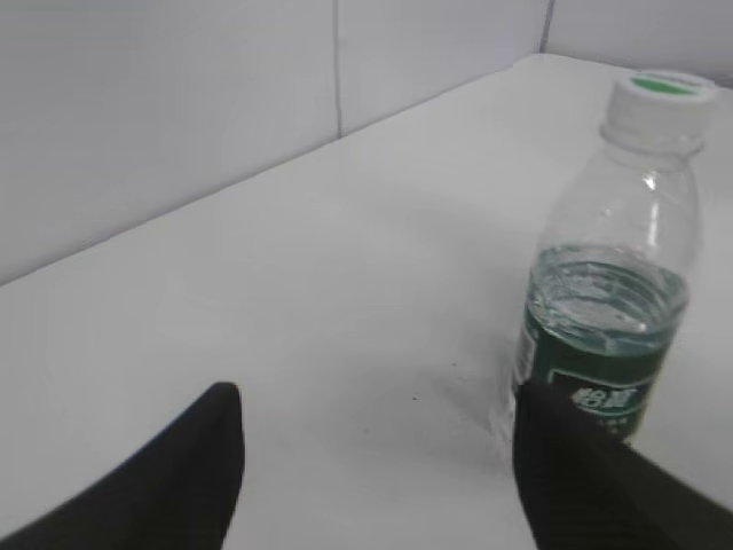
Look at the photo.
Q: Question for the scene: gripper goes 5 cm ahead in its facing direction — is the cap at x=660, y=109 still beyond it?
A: Yes
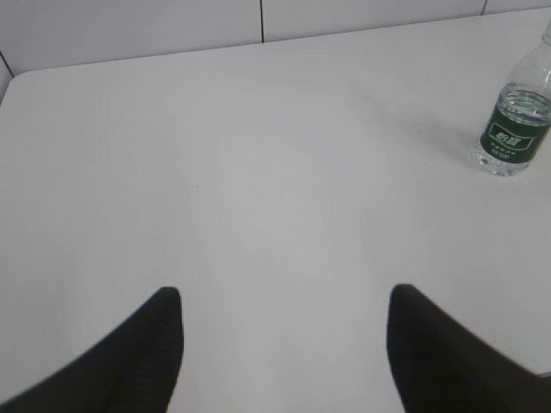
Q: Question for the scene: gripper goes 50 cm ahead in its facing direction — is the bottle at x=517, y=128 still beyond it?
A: No
